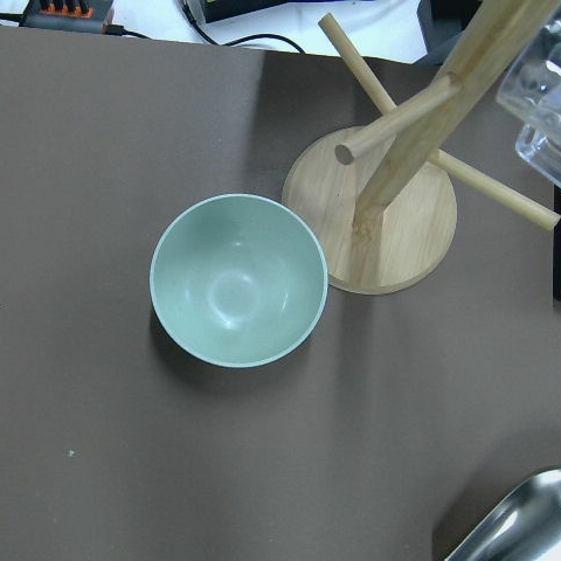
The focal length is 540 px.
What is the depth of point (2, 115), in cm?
50.3
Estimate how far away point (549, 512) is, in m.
0.407
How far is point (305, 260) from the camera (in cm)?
42.5
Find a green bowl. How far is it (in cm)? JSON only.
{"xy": [239, 274], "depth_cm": 45.6}
